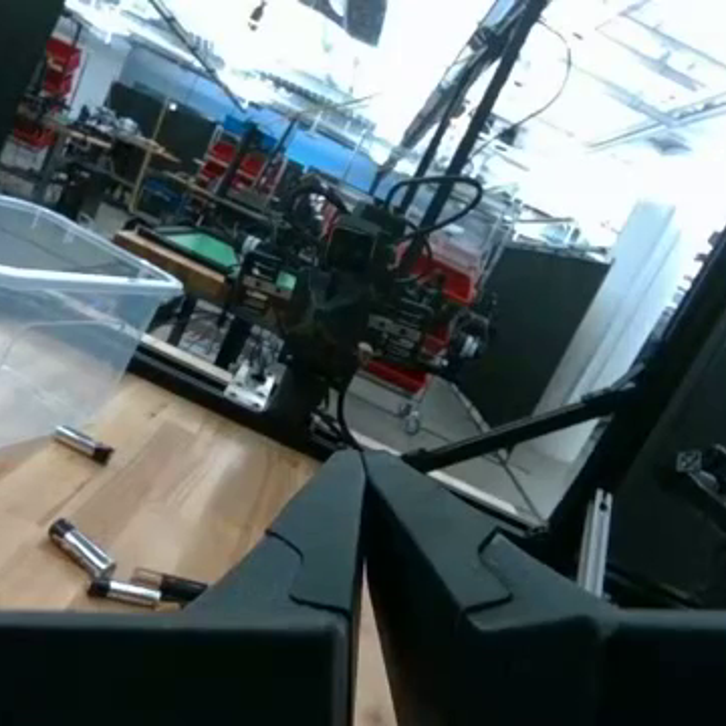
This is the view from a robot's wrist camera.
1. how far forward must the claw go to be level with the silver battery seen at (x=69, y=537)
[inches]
10.1 inches.
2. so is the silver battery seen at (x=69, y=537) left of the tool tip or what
Yes.
